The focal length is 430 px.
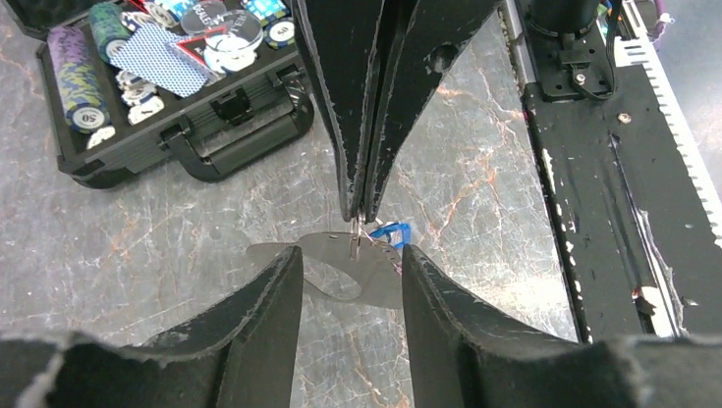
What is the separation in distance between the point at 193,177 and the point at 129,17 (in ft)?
0.60

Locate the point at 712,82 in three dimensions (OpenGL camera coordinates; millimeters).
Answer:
(327, 113, -395)

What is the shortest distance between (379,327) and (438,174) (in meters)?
0.15

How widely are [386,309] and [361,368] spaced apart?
49 mm

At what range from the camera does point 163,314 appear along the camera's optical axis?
1.215ft

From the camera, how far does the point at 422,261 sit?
0.420 ft

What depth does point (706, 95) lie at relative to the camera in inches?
15.36

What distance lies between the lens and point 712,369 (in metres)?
0.03

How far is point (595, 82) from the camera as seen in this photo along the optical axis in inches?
15.83

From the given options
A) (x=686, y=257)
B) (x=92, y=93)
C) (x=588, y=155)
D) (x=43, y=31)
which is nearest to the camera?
(x=686, y=257)

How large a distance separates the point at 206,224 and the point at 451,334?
364 mm

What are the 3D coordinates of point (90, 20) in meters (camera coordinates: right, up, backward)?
(-0.291, 0.198, -0.449)

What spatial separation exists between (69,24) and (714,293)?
0.67 meters

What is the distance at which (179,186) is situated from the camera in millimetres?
425

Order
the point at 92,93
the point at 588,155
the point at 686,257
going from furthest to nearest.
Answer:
the point at 92,93 > the point at 588,155 > the point at 686,257

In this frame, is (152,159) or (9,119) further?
(9,119)

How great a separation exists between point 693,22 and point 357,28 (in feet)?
1.61

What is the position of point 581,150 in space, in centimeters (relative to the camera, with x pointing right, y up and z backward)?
(19.9, 4.8, -38.4)

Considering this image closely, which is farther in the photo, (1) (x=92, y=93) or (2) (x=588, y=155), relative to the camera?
(1) (x=92, y=93)

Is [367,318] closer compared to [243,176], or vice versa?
[367,318]

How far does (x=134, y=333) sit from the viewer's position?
365mm

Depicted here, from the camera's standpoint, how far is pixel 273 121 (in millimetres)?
413

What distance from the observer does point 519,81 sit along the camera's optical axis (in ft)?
1.43
